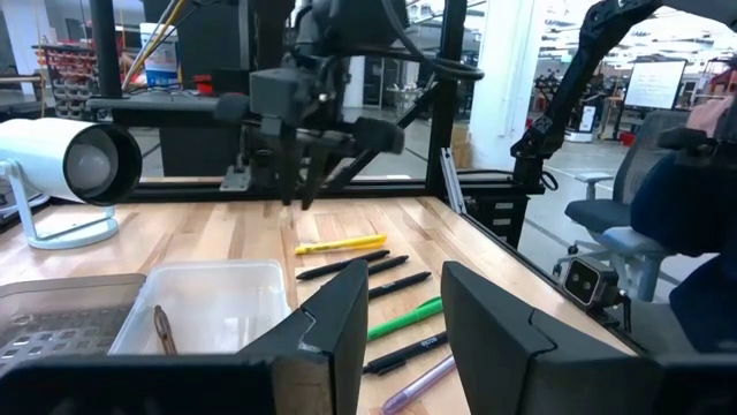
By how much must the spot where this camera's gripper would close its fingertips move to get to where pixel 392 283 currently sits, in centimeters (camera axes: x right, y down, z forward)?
(1.6, 7.4, 37.2)

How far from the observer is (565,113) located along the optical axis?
76.5cm

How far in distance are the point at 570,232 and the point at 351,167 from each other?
2547mm

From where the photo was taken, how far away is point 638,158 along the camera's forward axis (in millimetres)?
2271

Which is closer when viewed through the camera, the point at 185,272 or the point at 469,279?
the point at 469,279

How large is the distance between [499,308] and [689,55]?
5424mm

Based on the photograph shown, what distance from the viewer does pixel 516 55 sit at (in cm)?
331.3

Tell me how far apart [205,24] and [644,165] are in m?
2.449

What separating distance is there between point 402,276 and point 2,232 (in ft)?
1.841

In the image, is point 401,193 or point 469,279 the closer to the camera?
point 469,279

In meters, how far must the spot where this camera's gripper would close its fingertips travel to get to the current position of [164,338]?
0.323

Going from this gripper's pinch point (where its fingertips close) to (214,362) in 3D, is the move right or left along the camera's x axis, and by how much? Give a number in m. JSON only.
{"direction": "left", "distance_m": 0.025}

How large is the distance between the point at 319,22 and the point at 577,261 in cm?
38.5

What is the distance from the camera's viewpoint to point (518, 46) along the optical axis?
129.40 inches

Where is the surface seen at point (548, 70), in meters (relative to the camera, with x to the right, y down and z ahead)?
(2.039, -1.611, 4.271)

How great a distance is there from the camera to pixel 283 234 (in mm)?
595

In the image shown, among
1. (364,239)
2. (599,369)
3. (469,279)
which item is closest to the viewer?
(599,369)

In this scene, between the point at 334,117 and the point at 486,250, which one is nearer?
the point at 334,117

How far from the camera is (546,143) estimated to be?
0.810 m

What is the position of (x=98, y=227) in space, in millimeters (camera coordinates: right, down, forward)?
(-398, 25, 537)

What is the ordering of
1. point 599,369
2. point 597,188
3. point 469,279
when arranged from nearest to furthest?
point 599,369 → point 469,279 → point 597,188

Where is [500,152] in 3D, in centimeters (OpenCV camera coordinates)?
(124.1, -55.9, 359.7)

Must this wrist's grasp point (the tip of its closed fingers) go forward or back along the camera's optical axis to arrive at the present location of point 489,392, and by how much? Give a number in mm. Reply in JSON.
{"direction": "back", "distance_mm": 36}

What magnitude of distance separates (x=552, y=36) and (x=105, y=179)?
4773 mm

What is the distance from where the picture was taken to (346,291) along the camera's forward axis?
0.084m

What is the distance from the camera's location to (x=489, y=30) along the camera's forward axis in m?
3.441

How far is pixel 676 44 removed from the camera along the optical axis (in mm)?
3987
